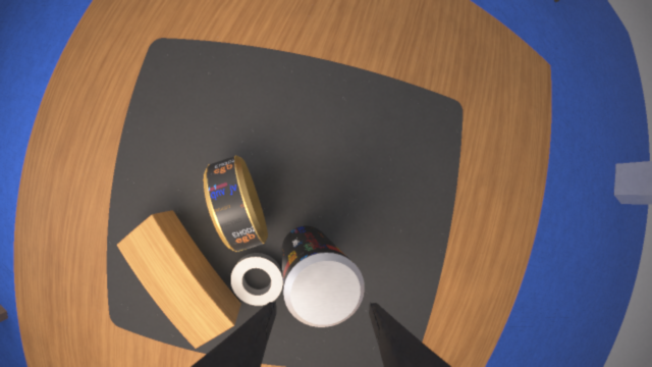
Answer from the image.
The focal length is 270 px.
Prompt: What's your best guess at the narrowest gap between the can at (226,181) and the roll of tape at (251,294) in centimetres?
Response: Approx. 1.9 centimeters.

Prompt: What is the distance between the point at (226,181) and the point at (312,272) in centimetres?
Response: Approx. 9.9 centimeters.

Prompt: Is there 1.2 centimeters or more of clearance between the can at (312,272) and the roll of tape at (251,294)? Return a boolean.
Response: False

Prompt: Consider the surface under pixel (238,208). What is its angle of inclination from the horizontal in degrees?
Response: Approx. 5 deg.

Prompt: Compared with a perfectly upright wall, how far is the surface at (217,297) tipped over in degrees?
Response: Approx. 1 deg.

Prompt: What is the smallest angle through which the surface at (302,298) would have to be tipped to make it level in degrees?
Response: Approx. 0 deg.

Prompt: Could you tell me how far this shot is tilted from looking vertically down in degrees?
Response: Approx. 10 deg.

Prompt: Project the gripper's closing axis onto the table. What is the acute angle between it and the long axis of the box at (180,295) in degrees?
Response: Approx. 54 deg.

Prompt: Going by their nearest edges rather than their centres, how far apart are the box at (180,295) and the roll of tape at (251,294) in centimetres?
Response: Approx. 1.0 centimeters.

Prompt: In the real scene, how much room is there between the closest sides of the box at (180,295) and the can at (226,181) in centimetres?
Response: Approx. 4.6 centimeters.

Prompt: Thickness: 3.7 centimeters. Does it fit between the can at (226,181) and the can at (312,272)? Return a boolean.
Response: False

